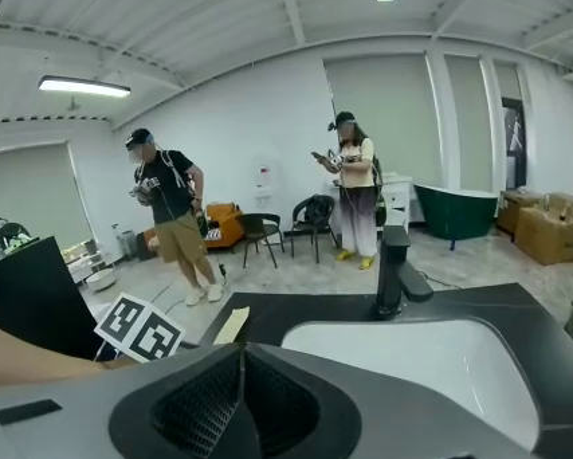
3D dist pixel (x=223, y=106) to the packet at (x=228, y=325): 3.24 metres
3D dist pixel (x=71, y=263) to pixel (x=328, y=255): 4.14 metres
3D dist pixel (x=424, y=176) to pixel (x=364, y=236): 1.79 metres
3D dist pixel (x=267, y=226) to pixel (x=426, y=159): 2.56 metres
